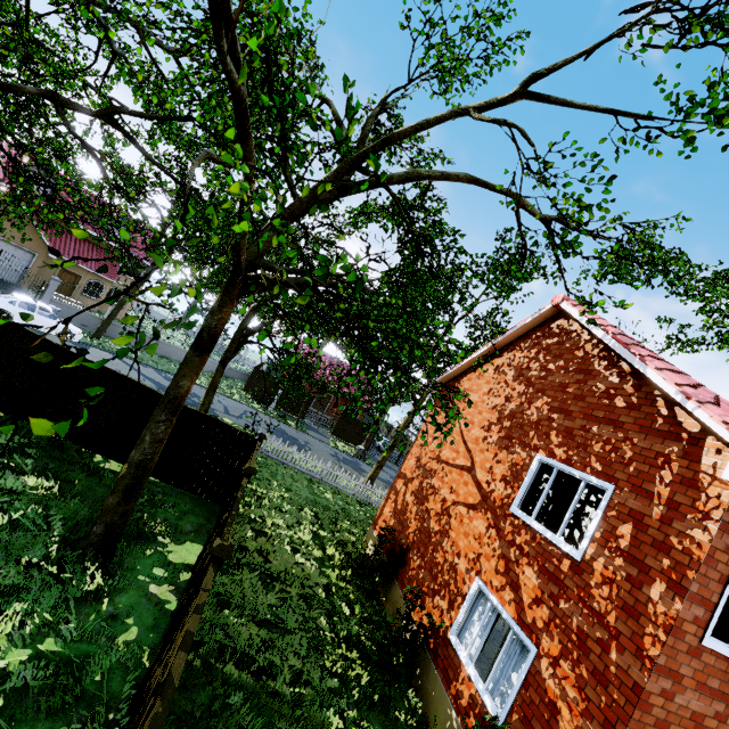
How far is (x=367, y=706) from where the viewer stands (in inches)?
267

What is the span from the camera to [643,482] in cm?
583

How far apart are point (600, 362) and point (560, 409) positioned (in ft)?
4.23

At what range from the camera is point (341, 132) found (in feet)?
10.8

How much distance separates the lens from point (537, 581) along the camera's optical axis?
6.65m

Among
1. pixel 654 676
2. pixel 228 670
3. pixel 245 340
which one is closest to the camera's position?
pixel 654 676

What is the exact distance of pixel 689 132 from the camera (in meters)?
5.23

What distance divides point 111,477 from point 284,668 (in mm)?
7125

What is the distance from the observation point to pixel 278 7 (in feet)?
8.21

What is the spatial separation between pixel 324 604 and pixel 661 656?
6.95 m

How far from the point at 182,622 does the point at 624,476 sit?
6.90 meters

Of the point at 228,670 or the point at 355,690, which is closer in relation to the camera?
the point at 228,670

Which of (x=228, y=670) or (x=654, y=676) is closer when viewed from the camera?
(x=654, y=676)

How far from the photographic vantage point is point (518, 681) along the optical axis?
603 cm

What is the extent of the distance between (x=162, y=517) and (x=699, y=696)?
422 inches

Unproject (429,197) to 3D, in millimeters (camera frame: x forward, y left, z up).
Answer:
(11844, -2128, 5422)

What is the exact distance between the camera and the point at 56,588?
6.02 metres

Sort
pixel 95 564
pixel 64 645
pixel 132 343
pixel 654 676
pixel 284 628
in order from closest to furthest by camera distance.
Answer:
pixel 654 676 < pixel 64 645 < pixel 95 564 < pixel 284 628 < pixel 132 343

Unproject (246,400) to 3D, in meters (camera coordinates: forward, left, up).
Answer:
(30.78, 9.96, -3.03)

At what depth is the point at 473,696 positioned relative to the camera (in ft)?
21.9

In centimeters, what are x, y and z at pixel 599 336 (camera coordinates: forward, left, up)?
(779, -503, 60)

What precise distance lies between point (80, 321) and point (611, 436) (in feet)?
101
